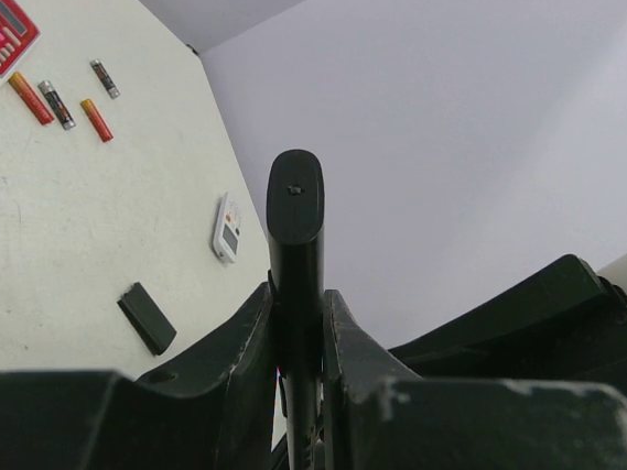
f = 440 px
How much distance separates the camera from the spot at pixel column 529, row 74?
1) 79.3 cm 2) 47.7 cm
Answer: 1
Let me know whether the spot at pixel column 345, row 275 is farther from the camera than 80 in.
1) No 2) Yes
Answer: 1
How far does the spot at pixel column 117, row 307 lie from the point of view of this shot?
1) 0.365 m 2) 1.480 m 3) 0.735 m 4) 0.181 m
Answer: 1
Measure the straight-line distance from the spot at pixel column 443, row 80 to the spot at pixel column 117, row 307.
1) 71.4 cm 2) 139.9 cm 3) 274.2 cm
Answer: 1
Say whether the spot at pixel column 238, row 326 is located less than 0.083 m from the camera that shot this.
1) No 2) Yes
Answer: 1
